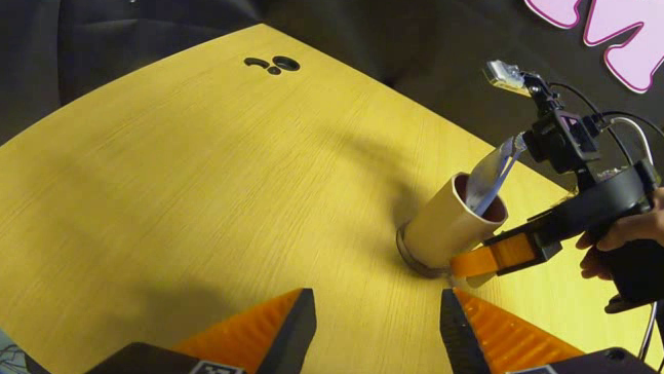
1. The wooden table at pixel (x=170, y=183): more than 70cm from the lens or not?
no
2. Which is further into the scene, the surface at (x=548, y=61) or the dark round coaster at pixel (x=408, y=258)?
the surface at (x=548, y=61)
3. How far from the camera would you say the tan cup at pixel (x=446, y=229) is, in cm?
about 31.5cm
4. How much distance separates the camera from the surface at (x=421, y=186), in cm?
about 46.5cm
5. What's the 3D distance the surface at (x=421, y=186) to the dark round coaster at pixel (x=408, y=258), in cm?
about 15.4cm
